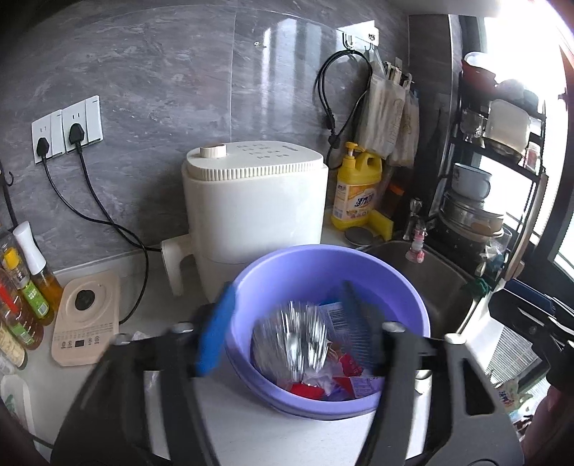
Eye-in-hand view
Operator: Say which is nearer to the lens: point 334,255 or point 318,45.
Robot: Point 334,255
Operator: Could you estimate how far point 219,103 is from the camera?
Robot: Around 36.0cm
Operator: i need the depth for point 219,218
Robot: Around 24.1cm
Operator: Camera-to-point 157,284 range?
Robot: Around 39.3cm
Operator: Based on this photo, what's the distance between point 219,103 and point 318,45?
Robot: Around 27.6cm
